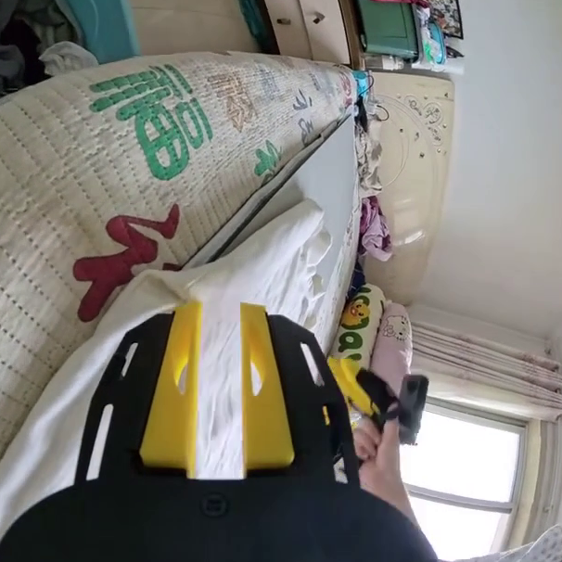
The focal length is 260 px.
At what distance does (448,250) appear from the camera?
2.056 metres

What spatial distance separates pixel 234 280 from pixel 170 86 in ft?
0.608

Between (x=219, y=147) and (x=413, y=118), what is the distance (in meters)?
1.890

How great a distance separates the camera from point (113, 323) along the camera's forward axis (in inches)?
5.60

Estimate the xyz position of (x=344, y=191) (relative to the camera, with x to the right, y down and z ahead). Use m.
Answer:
(0.251, -0.339, 0.974)

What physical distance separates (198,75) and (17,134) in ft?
0.638

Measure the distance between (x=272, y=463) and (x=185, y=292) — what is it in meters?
0.138

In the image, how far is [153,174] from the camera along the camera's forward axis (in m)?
0.175

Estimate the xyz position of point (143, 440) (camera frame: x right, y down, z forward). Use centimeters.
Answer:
(-3.6, 4.4, 5.5)

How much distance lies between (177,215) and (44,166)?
4.63 inches

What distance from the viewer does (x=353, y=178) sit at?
128.5 cm

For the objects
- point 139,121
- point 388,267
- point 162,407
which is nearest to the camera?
point 162,407

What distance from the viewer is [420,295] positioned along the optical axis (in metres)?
2.463

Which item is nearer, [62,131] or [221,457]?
[62,131]

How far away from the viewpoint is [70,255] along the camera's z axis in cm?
11.7

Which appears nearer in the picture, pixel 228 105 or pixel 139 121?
pixel 139 121

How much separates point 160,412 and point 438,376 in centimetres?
249.6

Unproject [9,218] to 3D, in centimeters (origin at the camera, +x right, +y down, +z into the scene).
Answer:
(-13.1, -3.6, 8.0)

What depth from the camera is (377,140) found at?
148.9 centimetres

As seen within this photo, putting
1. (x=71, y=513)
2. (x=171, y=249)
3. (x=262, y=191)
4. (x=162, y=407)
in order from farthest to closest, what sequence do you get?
(x=262, y=191) > (x=171, y=249) > (x=162, y=407) > (x=71, y=513)

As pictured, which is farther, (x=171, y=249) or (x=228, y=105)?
(x=228, y=105)

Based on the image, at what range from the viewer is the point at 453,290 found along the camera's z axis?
2.287 meters

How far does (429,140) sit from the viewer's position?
1583mm
